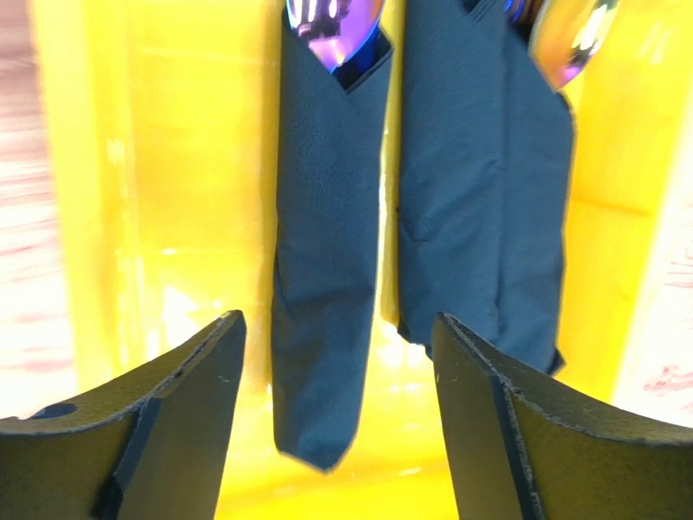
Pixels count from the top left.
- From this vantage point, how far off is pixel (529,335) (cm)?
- approx. 24.7cm
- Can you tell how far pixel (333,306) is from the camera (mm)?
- approx. 209mm
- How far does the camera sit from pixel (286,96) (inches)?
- approx. 7.4in
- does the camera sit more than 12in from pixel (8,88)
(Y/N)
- N
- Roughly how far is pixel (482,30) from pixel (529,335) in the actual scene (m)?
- approx. 0.151m
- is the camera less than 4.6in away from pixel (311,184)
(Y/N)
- N
